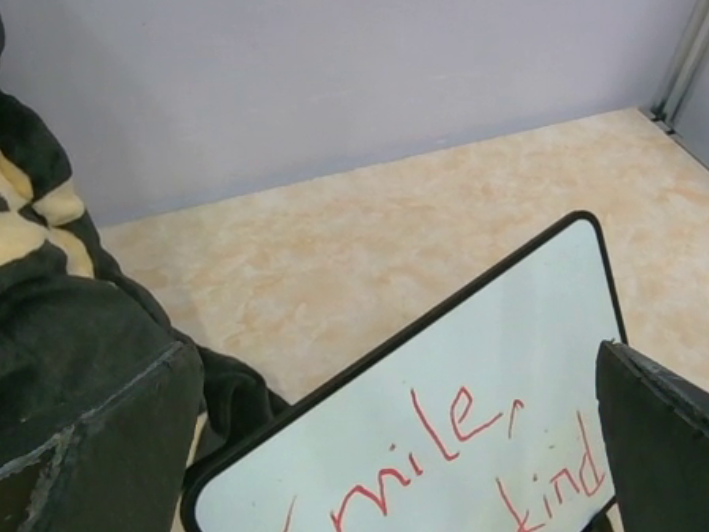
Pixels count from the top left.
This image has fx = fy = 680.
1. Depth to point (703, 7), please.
about 31.3 inches
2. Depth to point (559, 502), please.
about 17.1 inches
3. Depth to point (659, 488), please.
about 4.3 inches
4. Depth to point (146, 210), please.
about 27.2 inches
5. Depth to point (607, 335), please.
about 17.4 inches
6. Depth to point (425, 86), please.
about 28.6 inches
